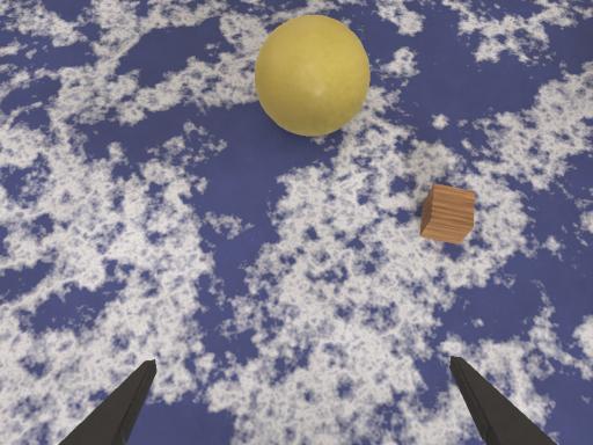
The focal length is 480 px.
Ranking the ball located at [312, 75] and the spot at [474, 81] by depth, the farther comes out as the spot at [474, 81].
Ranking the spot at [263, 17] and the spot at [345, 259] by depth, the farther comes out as the spot at [263, 17].
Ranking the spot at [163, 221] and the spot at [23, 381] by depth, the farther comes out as the spot at [163, 221].
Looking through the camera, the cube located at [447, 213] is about 0.214 m away.
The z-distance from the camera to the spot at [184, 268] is 0.218 m.
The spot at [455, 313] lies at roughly 0.213 m from the camera.
